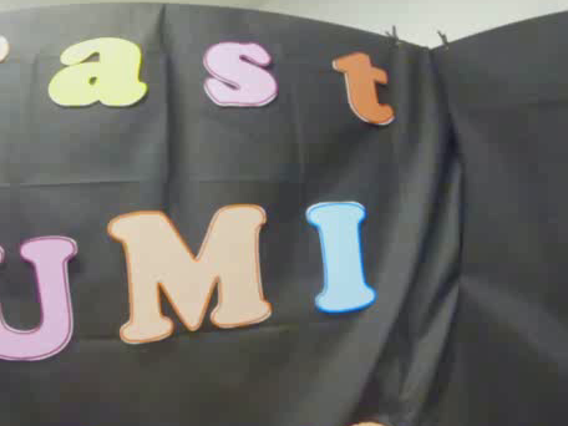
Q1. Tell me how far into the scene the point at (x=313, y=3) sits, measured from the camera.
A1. 193.2 cm

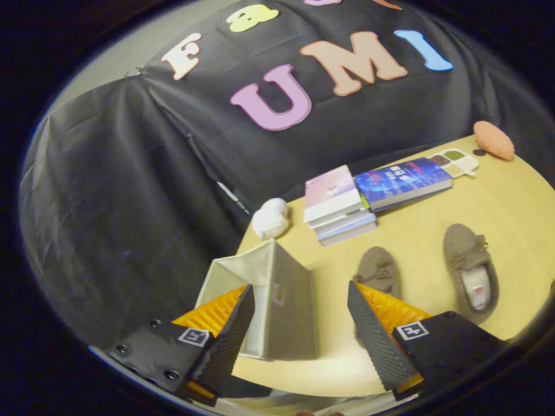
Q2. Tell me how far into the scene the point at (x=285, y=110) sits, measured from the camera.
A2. 69.6 cm

